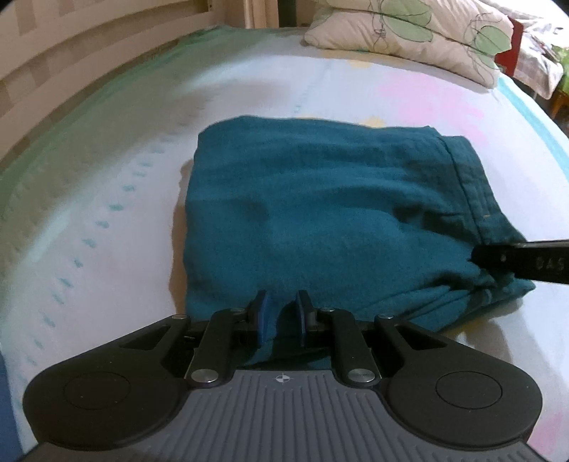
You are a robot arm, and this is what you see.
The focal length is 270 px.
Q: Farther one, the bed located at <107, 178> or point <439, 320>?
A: Of the two, the bed located at <107, 178> and point <439, 320>, the farther is the bed located at <107, 178>.
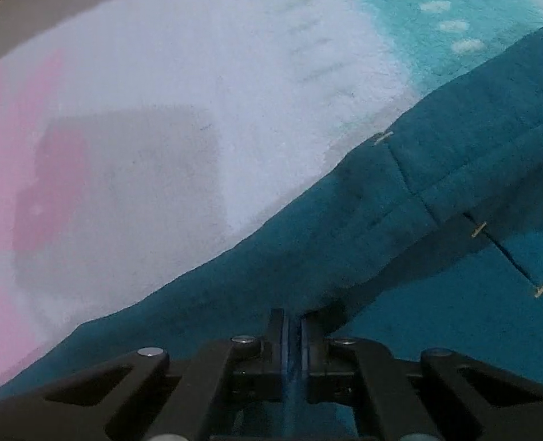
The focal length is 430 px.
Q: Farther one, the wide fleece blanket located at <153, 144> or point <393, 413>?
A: Of the two, the wide fleece blanket located at <153, 144> and point <393, 413>, the farther is the wide fleece blanket located at <153, 144>.
